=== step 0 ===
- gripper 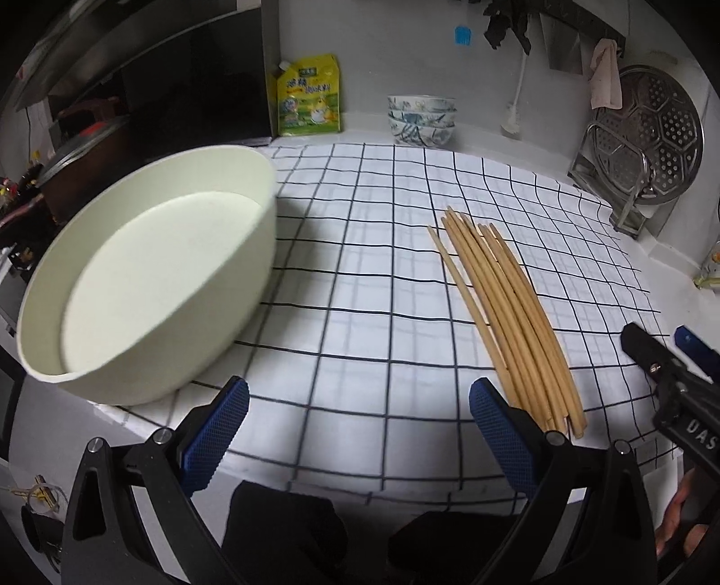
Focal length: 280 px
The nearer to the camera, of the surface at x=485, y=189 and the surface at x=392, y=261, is the surface at x=392, y=261.
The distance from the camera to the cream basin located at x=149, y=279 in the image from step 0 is 19.3 centimetres.
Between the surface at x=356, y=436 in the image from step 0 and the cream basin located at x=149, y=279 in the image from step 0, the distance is 21.6 centimetres.
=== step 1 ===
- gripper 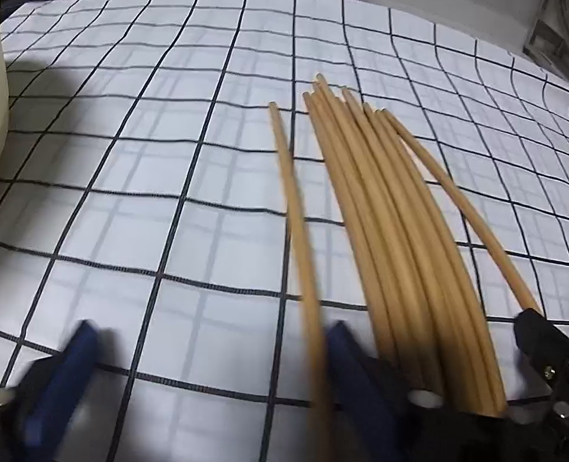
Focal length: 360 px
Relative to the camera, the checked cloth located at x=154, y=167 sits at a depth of 16.2 centimetres.
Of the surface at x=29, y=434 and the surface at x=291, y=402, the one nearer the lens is the surface at x=29, y=434.
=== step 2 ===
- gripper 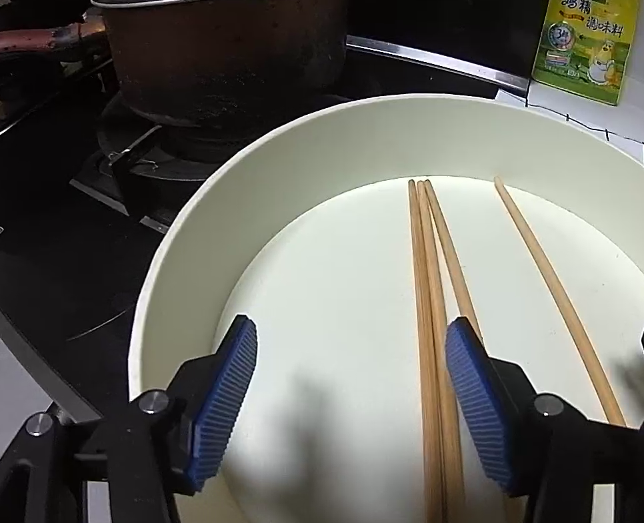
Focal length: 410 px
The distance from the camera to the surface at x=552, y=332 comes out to 18.5 centimetres.
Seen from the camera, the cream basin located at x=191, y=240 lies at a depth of 16.5 centimetres.
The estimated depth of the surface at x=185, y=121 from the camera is 23.8 centimetres.
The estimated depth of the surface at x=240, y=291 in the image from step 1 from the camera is 13.1 centimetres.
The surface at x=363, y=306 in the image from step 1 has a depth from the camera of 13.6 centimetres.
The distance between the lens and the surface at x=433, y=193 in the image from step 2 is 24.3 centimetres.
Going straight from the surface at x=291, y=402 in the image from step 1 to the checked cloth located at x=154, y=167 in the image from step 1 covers 12.1 centimetres.
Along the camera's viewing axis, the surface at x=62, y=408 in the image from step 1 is 7.0 centimetres out.
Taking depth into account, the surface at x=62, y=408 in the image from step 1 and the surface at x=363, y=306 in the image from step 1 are 10.9 centimetres apart.
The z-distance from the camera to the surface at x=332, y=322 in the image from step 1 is 13.0 centimetres.
